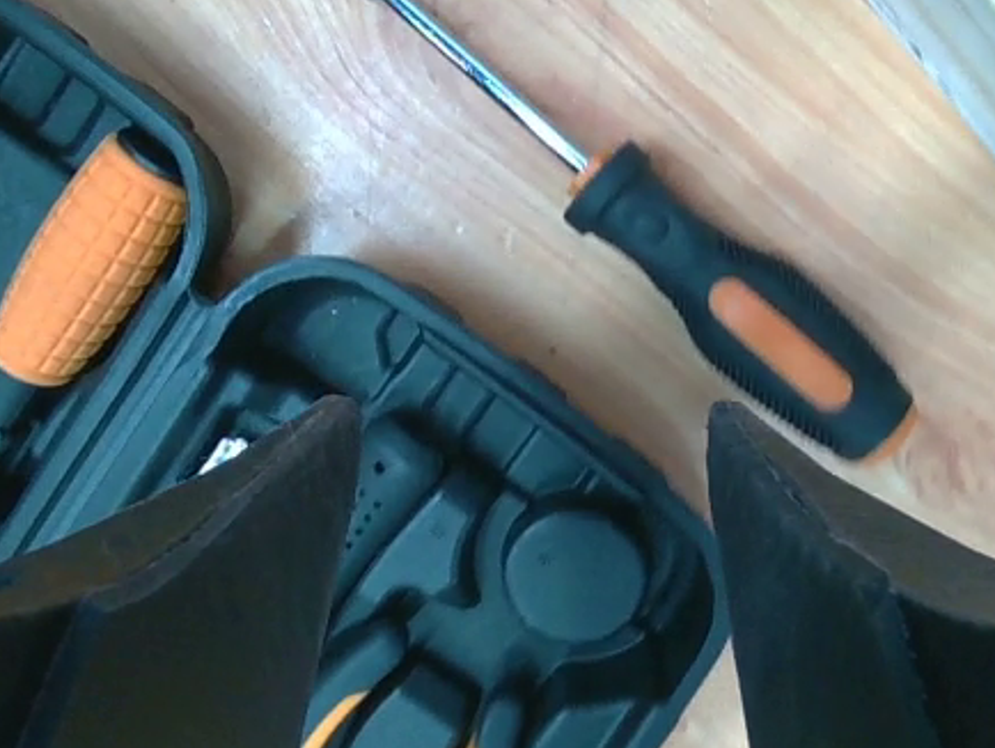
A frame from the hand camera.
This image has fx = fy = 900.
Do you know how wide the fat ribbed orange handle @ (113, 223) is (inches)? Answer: Somewhere near 1.0 inches.
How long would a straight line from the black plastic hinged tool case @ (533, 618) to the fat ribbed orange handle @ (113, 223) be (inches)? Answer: approx 5.4 inches
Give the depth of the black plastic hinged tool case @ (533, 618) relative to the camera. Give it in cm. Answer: Estimated at 22.3 centimeters.
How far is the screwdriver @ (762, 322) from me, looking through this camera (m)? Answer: Estimated at 0.201 meters.
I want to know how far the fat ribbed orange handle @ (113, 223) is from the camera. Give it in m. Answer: Close to 0.201 meters.
